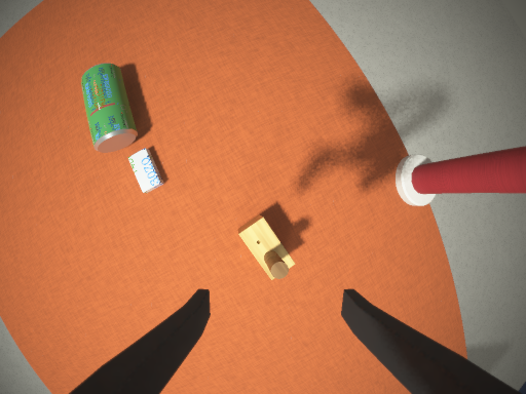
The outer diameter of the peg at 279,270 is 18 millimeters.
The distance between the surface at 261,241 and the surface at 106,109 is 265 millimeters.
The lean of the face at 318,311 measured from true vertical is 90°.
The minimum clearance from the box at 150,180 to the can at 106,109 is 20 millimeters.
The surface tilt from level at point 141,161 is 0°.
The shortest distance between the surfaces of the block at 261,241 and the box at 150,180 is 124 millimeters.
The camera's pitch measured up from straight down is 7°.
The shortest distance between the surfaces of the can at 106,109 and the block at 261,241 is 194 millimeters.
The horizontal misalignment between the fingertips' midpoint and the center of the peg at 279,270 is 24 millimeters.
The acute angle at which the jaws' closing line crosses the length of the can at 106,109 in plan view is 67°.
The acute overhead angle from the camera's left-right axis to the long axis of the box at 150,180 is 63°.
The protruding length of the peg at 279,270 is 60 millimeters.
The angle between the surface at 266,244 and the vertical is 89°.
